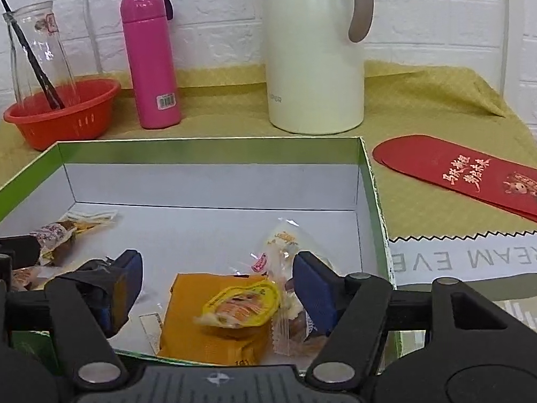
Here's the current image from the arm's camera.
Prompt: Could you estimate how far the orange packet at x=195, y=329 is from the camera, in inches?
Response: 7.3 in

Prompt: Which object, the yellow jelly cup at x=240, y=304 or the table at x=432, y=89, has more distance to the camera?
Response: The table

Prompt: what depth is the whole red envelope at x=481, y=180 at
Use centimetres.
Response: 33.7 cm

